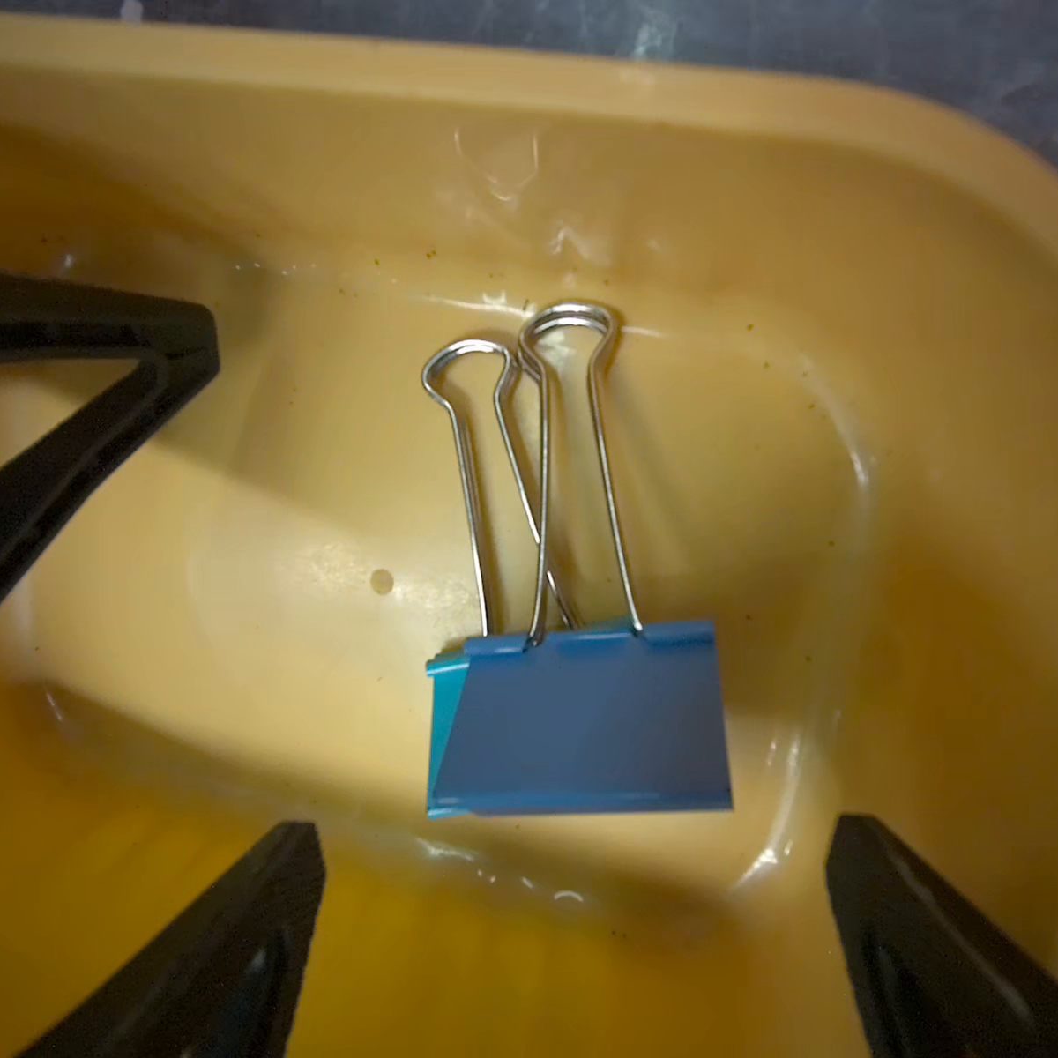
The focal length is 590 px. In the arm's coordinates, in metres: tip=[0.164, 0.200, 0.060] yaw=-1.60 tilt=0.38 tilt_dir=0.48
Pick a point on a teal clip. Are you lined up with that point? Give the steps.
Teal clip: pixel (443, 723)
Where the gripper would land: (610, 717)
Error right in the picture ≈ -0.035 m
Error up in the picture ≈ 0.004 m
Picture right, in the arm's axes = (cos(yaw), sin(yaw)) = (cos(-1.60), sin(-1.60)) = (-0.029, -1.000)
Picture up, in the arm's axes = (-sin(yaw), cos(yaw)) = (1.000, -0.029)
Move = error right × picture right + error up × picture up = -0.035 × (-0.029, -1.000) + 0.004 × (1.000, -0.029) = (0.005, 0.035) m
Goal = tip + move = (0.164, 0.200) + (0.005, 0.035) = (0.169, 0.235) m
Distance to move = √(0.005² + 0.035²) = 0.035 m
Lined up (within 0.02 m)? 0.035 ≥ 0.02, so no
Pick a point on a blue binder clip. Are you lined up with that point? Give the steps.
Blue binder clip: pixel (584, 723)
Where the gripper would land: (610, 717)
Error right in the picture ≈ -0.003 m
Error up in the picture ≈ 0.009 m
Picture right, in the arm's axes = (cos(yaw), sin(yaw)) = (cos(-1.60), sin(-1.60)) = (-0.029, -1.000)
Picture up, in the arm's axes = (-sin(yaw), cos(yaw)) = (1.000, -0.029)
Move = error right × picture right + error up × picture up = -0.003 × (-0.029, -1.000) + 0.009 × (1.000, -0.029) = (0.009, 0.003) m
Goal = tip + move = (0.164, 0.200) + (0.009, 0.003) = (0.173, 0.203) m
Distance to move = √(0.009² + 0.003²) = 0.009 m
Lined up (within 0.02 m)? 0.009 < 0.02, so yes
